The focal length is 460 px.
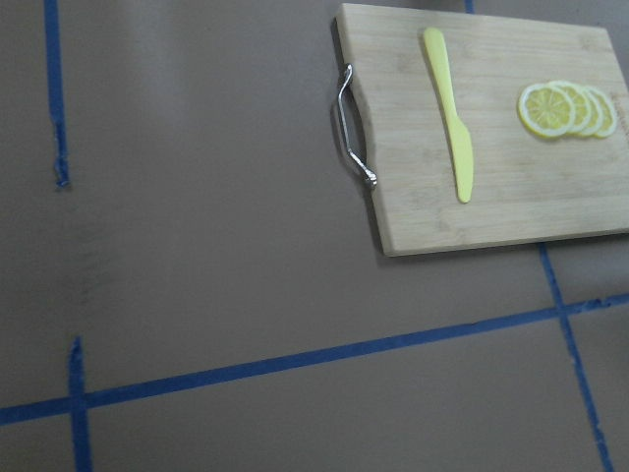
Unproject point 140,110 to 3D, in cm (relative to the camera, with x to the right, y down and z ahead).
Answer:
(-13.6, -10.0, 35.7)

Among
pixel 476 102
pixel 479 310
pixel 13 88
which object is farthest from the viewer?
pixel 476 102

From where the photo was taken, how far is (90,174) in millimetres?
335

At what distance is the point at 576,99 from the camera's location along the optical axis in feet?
1.53

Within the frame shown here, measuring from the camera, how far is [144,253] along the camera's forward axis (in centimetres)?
33.1

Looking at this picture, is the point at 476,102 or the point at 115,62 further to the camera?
the point at 476,102

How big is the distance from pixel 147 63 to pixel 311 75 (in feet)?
0.45

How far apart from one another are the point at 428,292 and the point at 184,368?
0.668ft

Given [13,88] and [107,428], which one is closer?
[107,428]

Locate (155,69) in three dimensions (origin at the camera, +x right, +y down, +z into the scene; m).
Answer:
(-0.129, -0.137, 0.369)

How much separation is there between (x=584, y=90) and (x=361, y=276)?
320 mm

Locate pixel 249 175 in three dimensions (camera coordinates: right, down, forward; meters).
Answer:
(-0.053, -0.051, 0.368)

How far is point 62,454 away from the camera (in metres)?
0.29

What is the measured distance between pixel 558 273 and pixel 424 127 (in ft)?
0.62

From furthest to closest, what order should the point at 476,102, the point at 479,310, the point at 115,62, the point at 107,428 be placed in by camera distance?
the point at 476,102, the point at 479,310, the point at 115,62, the point at 107,428

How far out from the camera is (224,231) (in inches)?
13.80

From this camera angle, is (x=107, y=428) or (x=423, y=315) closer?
(x=107, y=428)

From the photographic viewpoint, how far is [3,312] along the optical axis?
298mm

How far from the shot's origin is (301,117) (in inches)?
15.53

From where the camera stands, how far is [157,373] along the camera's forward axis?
1.026ft

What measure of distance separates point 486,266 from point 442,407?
0.13m

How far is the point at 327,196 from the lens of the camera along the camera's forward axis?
382 mm
